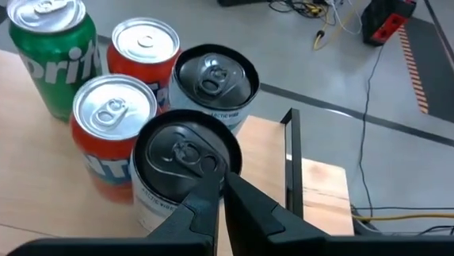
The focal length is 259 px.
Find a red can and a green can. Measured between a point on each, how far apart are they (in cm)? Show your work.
Red can: at (144, 48), depth ≈ 20.8 cm
Green can: at (51, 43), depth ≈ 20.1 cm
Gap in the image plane ≈ 7.2 cm
Depth gap = 20.8 - 20.1 = 0.7 cm
Total distance = sqrt(gap in the image plane^2 + depth gap^2) = sqrt(7.2^2 + 0.7^2) = 7.2 cm
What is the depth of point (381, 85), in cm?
203.6
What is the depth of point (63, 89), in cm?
23.8
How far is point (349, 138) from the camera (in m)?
1.695
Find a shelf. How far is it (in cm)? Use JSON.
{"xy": [310, 187], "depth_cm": 47.9}
